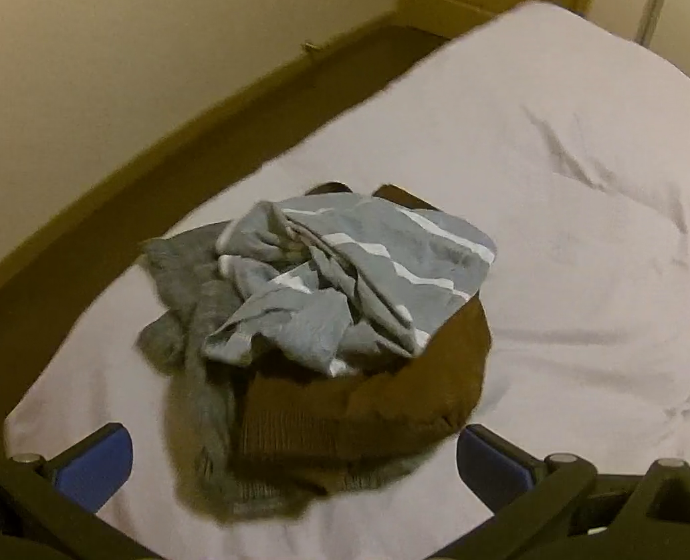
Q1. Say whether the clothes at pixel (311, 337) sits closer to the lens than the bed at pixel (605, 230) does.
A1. Yes.

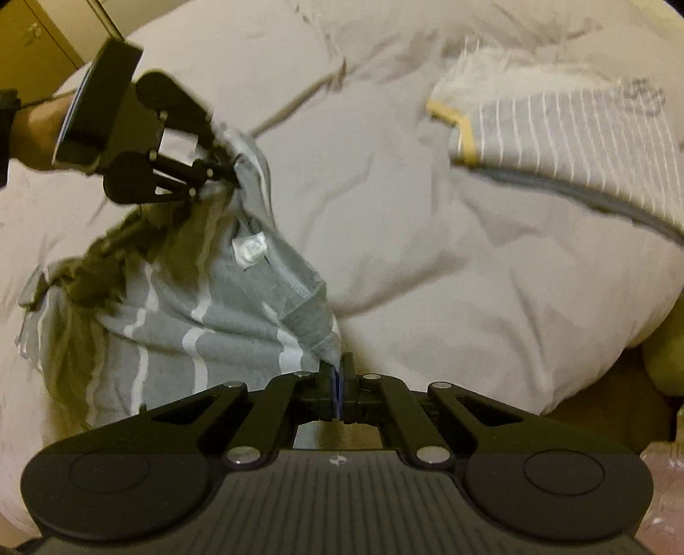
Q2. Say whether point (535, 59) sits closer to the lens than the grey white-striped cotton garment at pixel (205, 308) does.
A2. No.

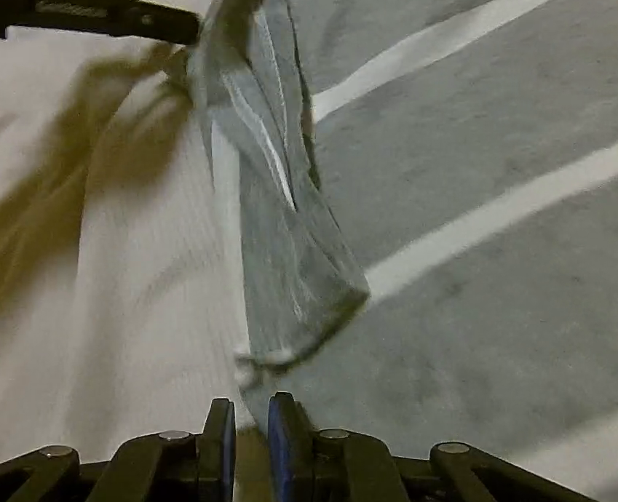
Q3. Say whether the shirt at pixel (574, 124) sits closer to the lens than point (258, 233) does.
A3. Yes.

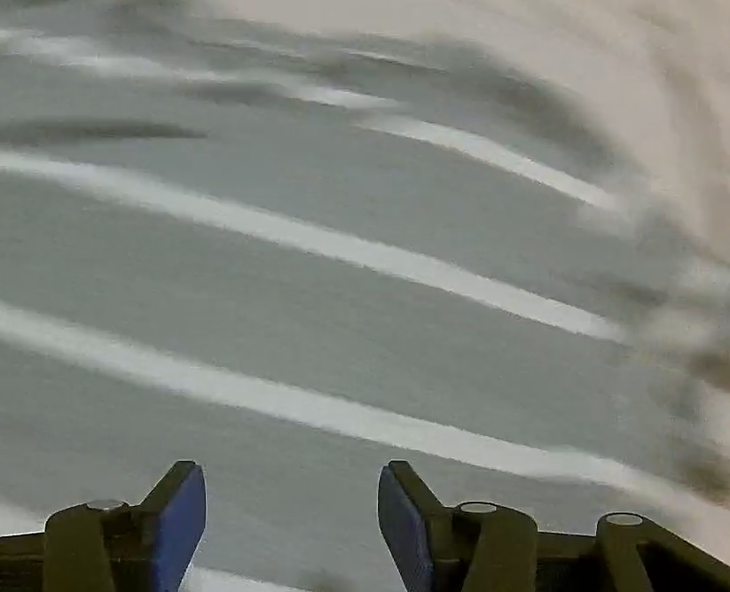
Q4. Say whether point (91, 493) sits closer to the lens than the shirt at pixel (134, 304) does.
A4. Yes.

